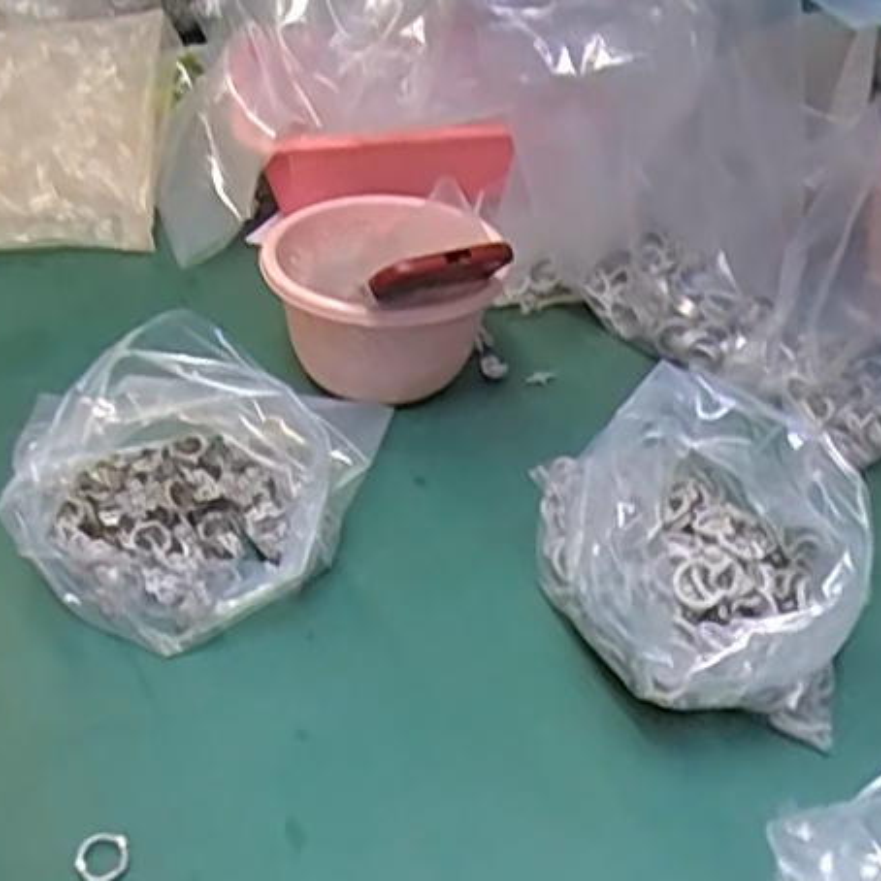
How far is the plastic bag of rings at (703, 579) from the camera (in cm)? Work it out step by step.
Opposite edges: (530, 475), (872, 567)
Physical span ≈ 15.9 cm
Span in the image = sqrt((872 - 530)^2 + (567 - 475)^2) = 354 px
Focal length ≈ 1090 px
Depth = focal length * physical span / span in the image = 1090 * 15.9 / 354 = 49.0 cm
